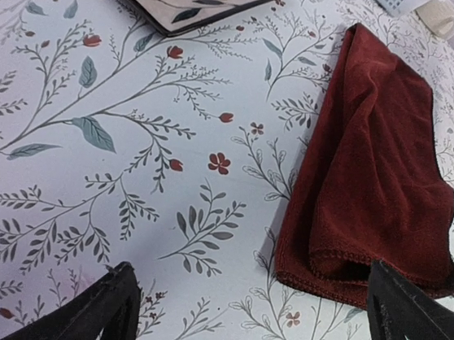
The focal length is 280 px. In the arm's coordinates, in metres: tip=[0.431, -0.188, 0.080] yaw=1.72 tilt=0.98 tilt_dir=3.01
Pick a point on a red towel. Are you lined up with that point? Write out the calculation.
Red towel: at (371, 199)
Where the gripper would land if lowered straight down: (206, 276)
Gap right in the picture ~ 0.130 m
Gap up in the picture ~ 0.056 m
Picture right, in the arm's axes = (cos(yaw), sin(yaw)) = (cos(1.72), sin(1.72)) = (-0.149, 0.989)
Picture up, in the arm's axes = (-sin(yaw), cos(yaw)) = (-0.989, -0.149)
Move = gap right * picture right + gap up * picture up = 0.130 * (-0.149, 0.989) + 0.056 * (-0.989, -0.149) = (-0.075, 0.120) m
Target = tip + move = (0.431, -0.188) + (-0.075, 0.120) = (0.356, -0.068) m
Distance to move = sqrt((-0.075)**2 + 0.120**2) = 0.142 m
Lined up (within 0.02 m)? 0.142 >= 0.02, so no
